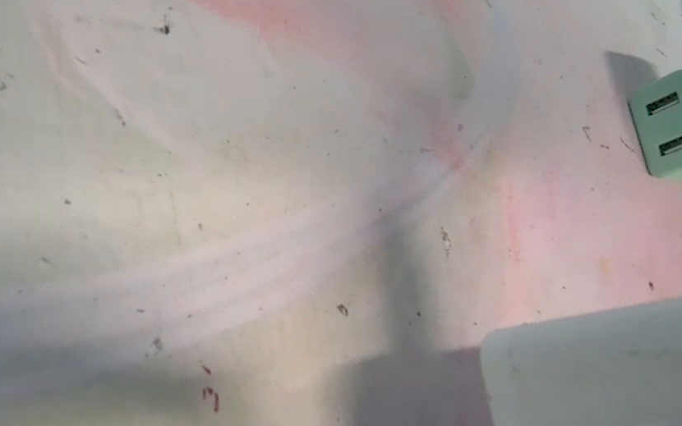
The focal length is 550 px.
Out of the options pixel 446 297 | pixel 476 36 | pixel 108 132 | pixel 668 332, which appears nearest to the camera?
pixel 668 332

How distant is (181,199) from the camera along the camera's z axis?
12.0 cm

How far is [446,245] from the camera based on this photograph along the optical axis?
0.563 feet

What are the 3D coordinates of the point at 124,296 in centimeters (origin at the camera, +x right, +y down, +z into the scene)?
(-4.4, 1.6, 10.5)

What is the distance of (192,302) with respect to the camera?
0.376 ft

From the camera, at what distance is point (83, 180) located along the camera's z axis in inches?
4.18

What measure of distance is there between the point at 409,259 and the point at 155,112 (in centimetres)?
7.9

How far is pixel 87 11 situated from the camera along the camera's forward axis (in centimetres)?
11.7

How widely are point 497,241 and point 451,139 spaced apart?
0.034 meters

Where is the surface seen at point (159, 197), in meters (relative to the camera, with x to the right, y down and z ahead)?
(-0.040, -0.003, 0.116)

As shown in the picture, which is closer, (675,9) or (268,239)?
(268,239)

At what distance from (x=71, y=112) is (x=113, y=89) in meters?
0.011

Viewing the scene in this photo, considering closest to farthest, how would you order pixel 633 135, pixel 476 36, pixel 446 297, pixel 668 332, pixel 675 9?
pixel 668 332, pixel 446 297, pixel 476 36, pixel 633 135, pixel 675 9

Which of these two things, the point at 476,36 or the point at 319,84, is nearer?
the point at 319,84

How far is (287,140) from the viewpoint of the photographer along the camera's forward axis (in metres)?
0.143

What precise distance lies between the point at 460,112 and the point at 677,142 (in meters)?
0.121

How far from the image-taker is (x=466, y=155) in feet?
0.622

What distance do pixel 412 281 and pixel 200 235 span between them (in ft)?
0.212

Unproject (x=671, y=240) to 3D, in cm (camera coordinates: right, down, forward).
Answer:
(13.9, 1.2, 26.6)

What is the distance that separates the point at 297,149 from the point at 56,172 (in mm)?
61

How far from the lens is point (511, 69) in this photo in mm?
223

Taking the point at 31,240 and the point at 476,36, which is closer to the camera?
the point at 31,240

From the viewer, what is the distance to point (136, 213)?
0.367ft
